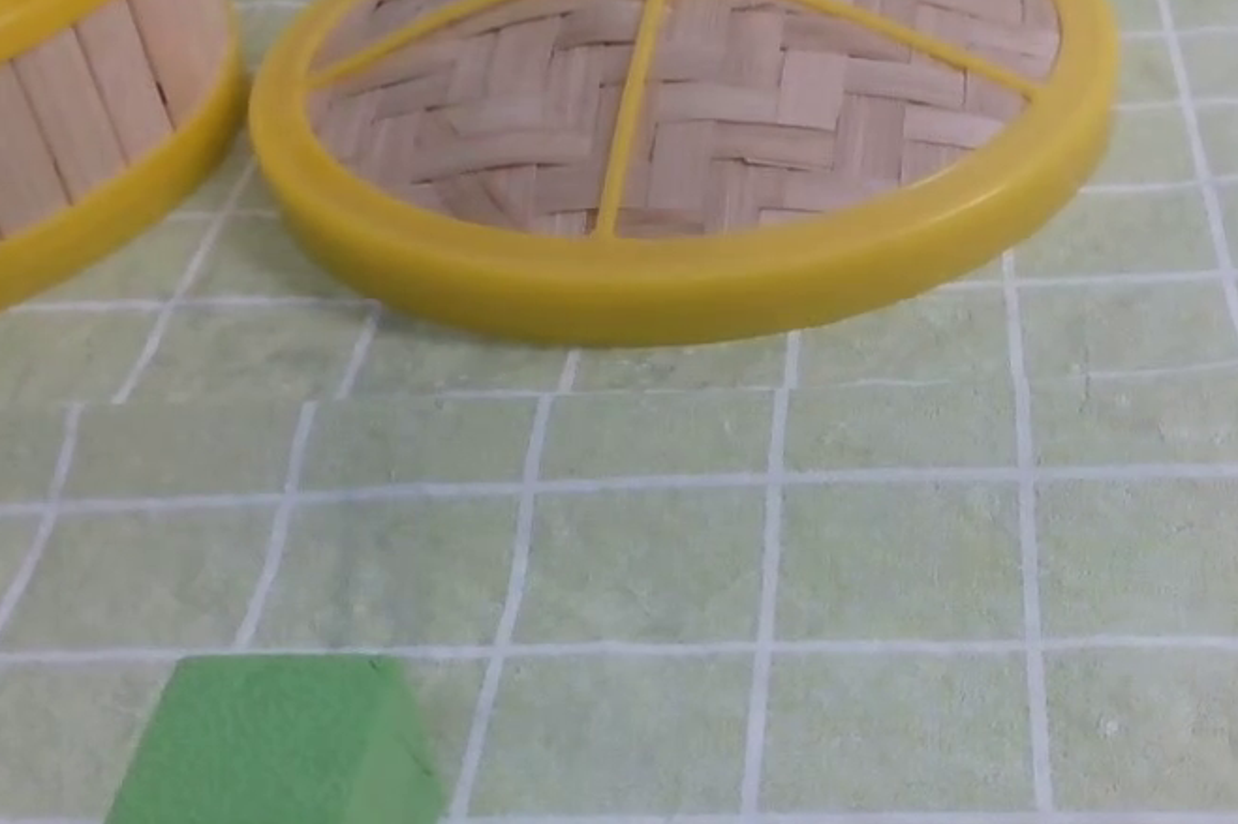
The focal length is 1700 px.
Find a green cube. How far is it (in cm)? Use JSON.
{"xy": [271, 813], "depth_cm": 23.4}
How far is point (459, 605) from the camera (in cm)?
31.0
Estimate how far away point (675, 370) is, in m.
0.362
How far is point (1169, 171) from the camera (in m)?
0.402
